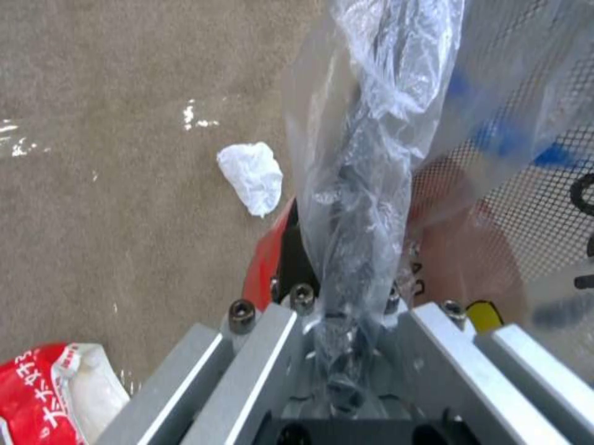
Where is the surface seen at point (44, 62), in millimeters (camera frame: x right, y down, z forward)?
(-381, -182, 455)

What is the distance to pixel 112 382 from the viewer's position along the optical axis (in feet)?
1.27

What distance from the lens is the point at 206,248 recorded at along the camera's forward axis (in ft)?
1.55

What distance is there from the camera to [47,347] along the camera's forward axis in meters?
0.35

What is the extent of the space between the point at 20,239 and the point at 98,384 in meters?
0.18

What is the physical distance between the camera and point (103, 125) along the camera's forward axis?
0.46 meters

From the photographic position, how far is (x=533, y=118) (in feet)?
0.59

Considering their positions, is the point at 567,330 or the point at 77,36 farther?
the point at 77,36

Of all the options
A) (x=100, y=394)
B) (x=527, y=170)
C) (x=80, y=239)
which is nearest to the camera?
(x=527, y=170)

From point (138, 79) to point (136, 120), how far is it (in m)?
0.06

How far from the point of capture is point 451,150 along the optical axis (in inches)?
8.34

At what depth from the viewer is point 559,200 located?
184mm

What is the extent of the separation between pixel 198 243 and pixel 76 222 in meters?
0.17

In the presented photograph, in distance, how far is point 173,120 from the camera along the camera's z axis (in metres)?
0.50

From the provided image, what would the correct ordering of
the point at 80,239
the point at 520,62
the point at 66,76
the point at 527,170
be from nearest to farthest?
the point at 520,62 < the point at 527,170 < the point at 80,239 < the point at 66,76

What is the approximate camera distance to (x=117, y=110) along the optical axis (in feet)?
1.55

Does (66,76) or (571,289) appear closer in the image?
(571,289)

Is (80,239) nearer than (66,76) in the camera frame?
Yes

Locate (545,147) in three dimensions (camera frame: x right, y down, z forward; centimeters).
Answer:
(15.2, -3.4, 18.3)

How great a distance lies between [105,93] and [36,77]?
3.55 inches

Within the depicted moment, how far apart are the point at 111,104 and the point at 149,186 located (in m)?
0.12

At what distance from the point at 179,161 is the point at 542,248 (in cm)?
46.4

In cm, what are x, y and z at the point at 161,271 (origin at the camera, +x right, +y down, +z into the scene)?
(-19.9, 5.4, 44.3)
